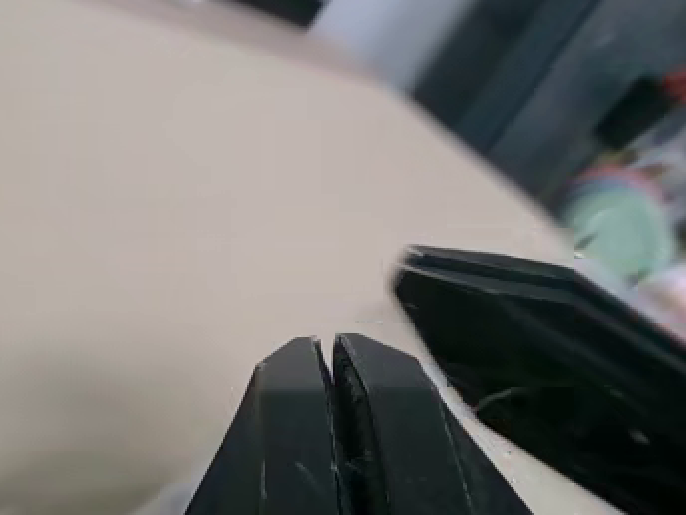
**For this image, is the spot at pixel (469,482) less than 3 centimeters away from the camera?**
No

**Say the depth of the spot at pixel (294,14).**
Approximately 73.8 centimeters

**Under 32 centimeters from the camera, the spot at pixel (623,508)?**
Yes

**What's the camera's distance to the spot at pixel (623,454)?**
Approximately 13.7 centimeters

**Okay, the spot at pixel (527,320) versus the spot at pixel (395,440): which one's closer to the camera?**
The spot at pixel (395,440)

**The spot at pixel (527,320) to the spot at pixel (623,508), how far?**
Approximately 4.3 centimeters

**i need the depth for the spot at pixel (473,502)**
Approximately 6.8 centimeters

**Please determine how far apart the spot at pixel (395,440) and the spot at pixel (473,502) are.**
Approximately 0.9 centimeters

